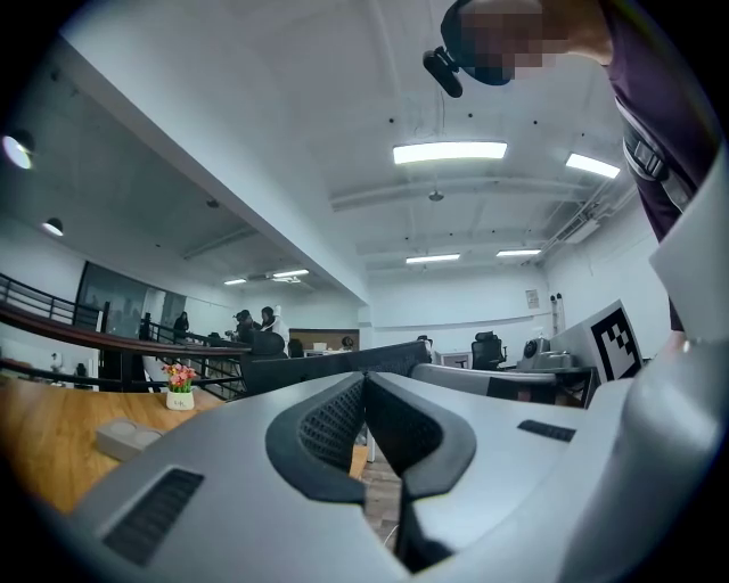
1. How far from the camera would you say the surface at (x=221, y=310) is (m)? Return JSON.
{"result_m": 5.33}
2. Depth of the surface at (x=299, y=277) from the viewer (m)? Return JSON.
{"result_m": 5.22}
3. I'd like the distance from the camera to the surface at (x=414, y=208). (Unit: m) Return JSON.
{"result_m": 3.16}
